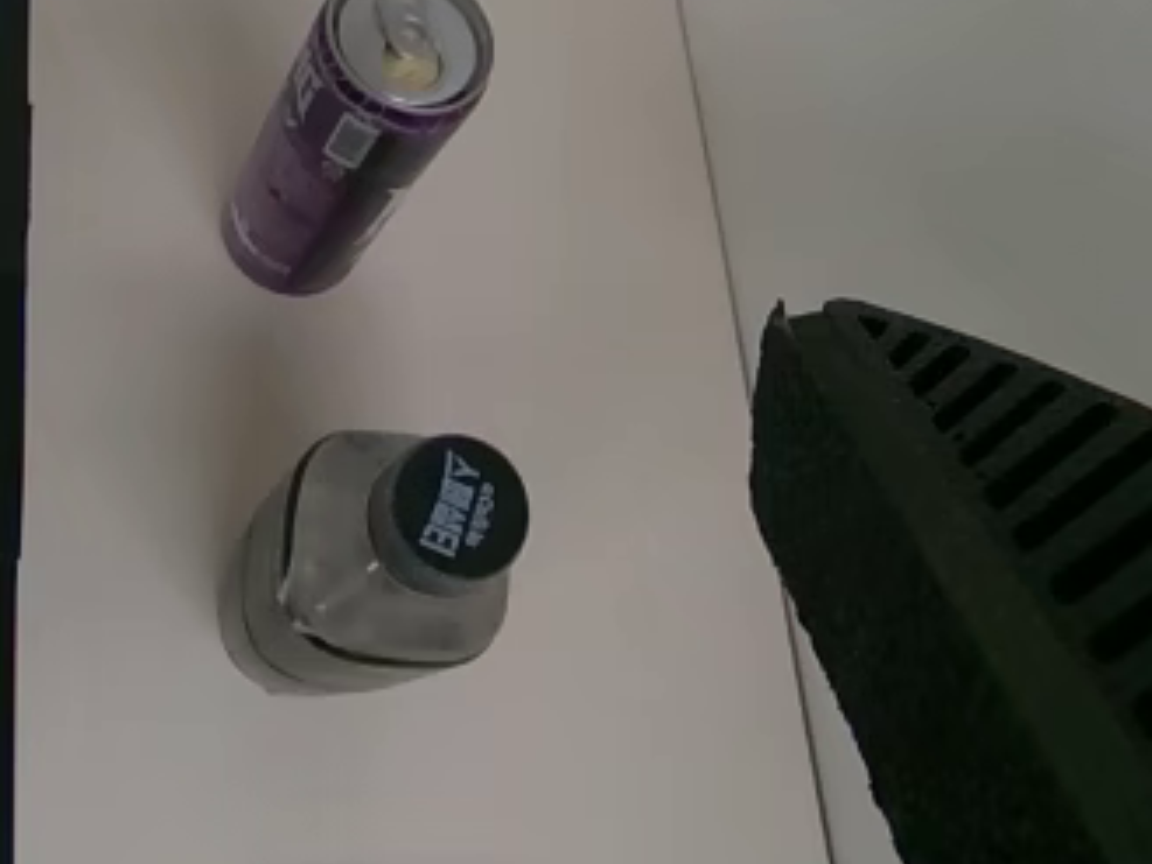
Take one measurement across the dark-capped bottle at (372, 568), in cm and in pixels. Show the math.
Actual size ≈ 7.5 cm
Opposite edges: (372, 432), (372, 687)
Size in pixels = 687 - 432 = 255 px
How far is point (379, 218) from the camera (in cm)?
48.9
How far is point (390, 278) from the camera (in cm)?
56.2
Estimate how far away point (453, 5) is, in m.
0.432
